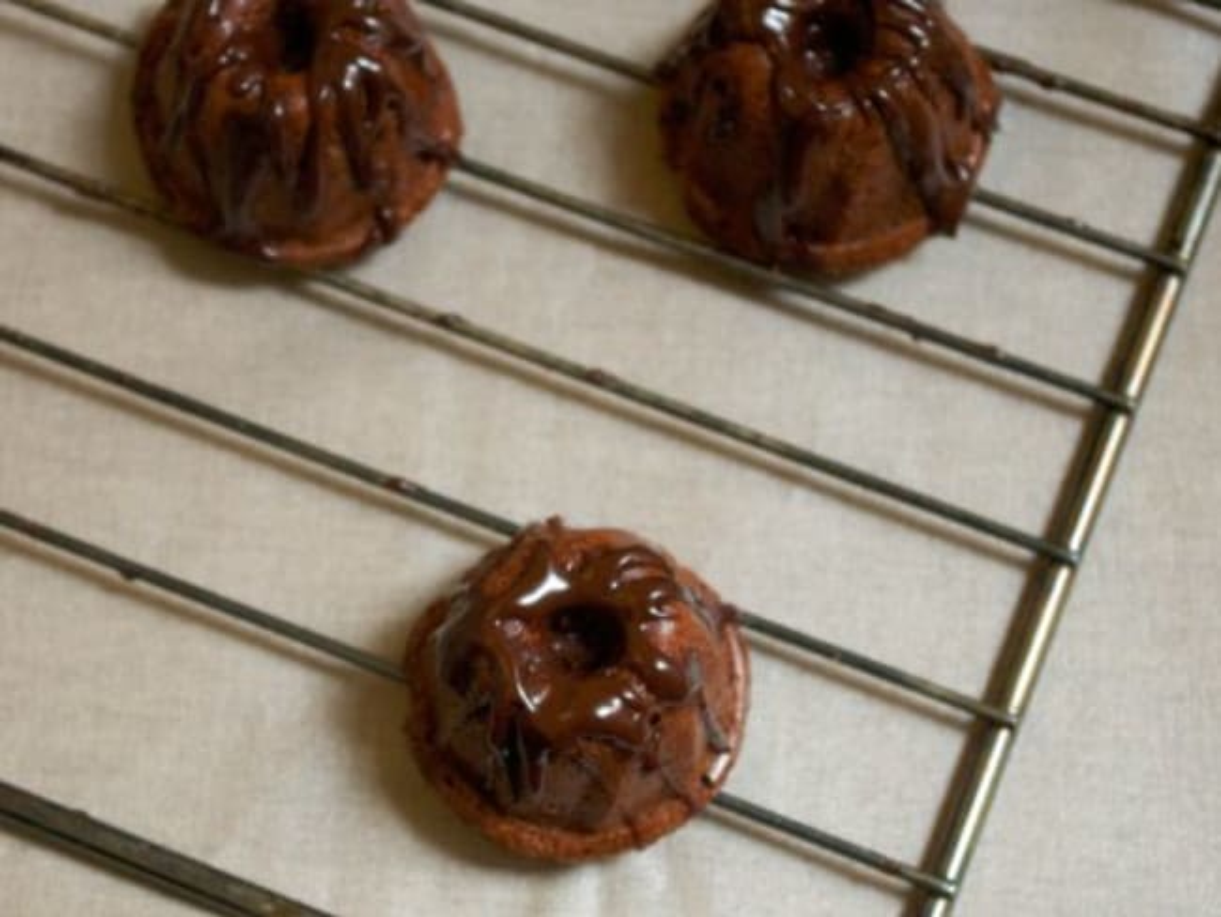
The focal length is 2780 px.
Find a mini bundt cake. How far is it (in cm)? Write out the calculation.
Location: (575, 692)
Opposite edges: (410, 726), (744, 662)
Apparent size = sqrt((744 - 410)^2 + (726 - 662)^2) = 340 px
Real size: about 6.3 cm
Depth = focal length * real size / apparent size = 2780 * 6.3 / 340 = 51.5 cm
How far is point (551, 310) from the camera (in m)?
0.581
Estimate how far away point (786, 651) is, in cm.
55.4
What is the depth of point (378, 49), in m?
0.552
